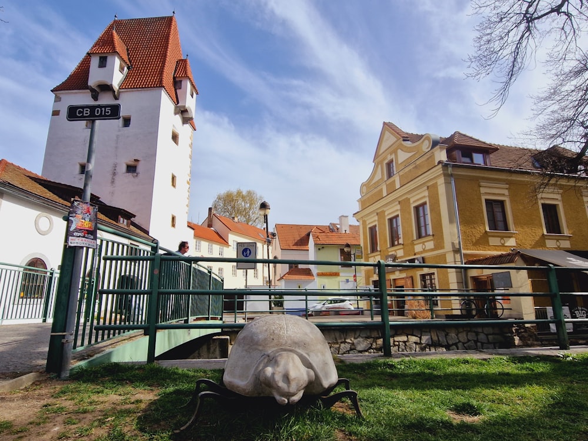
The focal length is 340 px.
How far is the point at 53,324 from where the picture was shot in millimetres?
3410

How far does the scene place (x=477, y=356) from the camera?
16.1 feet

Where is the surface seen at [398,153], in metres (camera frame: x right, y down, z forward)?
(6.63, -4.24, 21.52)

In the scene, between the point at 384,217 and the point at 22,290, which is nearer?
the point at 22,290

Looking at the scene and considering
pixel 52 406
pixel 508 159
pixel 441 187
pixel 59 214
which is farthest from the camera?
pixel 508 159

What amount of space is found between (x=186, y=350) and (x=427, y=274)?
1423 centimetres

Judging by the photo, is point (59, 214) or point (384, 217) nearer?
point (59, 214)

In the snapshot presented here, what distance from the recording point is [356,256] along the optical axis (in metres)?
36.2

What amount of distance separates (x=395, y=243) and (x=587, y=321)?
15.8 m

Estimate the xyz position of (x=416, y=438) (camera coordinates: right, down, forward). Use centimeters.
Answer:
(75, 134, 208)

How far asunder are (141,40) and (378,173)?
23.1 metres

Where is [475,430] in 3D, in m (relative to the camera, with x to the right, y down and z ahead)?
(1.20, 1.39, 2.24)

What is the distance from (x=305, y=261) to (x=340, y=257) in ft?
105

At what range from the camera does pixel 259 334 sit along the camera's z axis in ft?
7.56

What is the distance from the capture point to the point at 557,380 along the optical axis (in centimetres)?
359

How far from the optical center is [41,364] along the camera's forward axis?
3.67 m

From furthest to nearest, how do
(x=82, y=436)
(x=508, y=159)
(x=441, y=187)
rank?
1. (x=508, y=159)
2. (x=441, y=187)
3. (x=82, y=436)

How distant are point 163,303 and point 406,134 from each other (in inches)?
811

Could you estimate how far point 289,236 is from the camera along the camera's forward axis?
1764 inches

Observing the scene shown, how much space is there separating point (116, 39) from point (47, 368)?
29.0 meters

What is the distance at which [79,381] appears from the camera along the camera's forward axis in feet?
10.3

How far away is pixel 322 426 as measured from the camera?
7.18 ft

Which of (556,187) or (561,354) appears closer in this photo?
(561,354)
